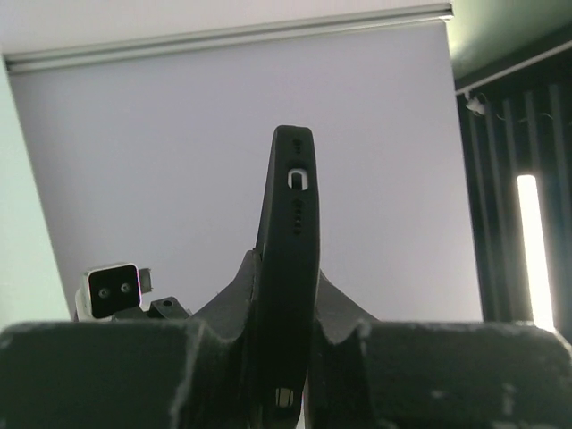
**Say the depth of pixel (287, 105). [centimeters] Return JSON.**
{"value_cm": 78.8}

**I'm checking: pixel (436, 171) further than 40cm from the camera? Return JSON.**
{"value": true}

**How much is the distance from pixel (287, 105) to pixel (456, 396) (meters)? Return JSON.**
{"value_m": 0.805}

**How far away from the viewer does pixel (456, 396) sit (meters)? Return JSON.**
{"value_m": 0.030}

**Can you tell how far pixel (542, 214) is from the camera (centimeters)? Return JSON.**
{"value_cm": 209.7}

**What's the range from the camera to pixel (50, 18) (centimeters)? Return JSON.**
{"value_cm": 55.8}

